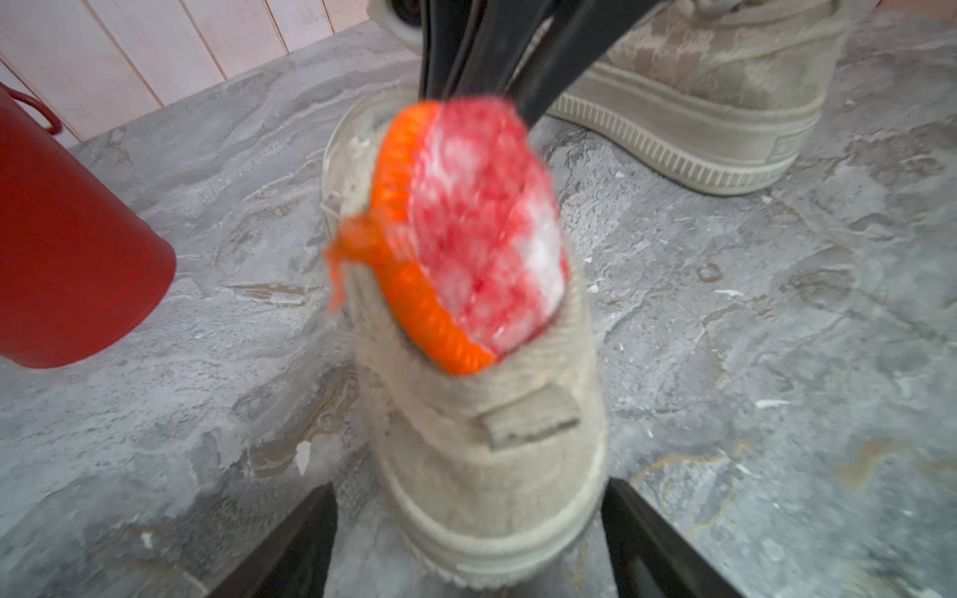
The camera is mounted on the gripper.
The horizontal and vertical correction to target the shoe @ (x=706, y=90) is 12.5 cm to the right and 10.3 cm up.
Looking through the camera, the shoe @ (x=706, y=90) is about 17.7 cm away.
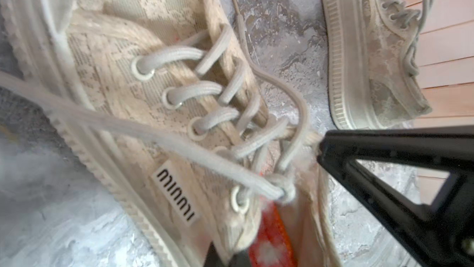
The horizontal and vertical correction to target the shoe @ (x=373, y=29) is 15.0 cm to the right and 4.8 cm up.
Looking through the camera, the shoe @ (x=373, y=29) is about 24.4 cm away.
